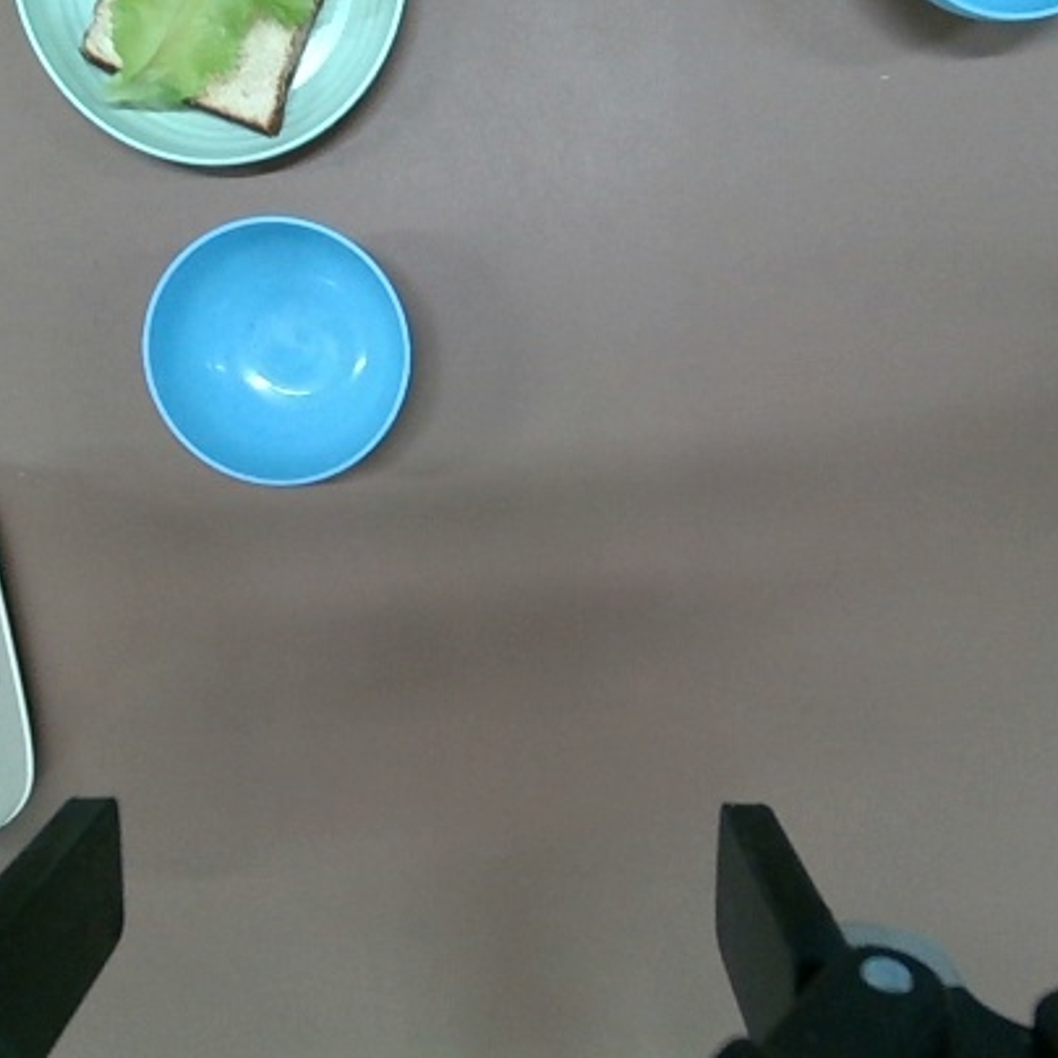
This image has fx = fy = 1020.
> What's the distance to the blue bowl near column 275, row 325 from the camera position (inches)?
21.6
> The blue bowl near column 275, row 325: how wide (inches)?
5.3
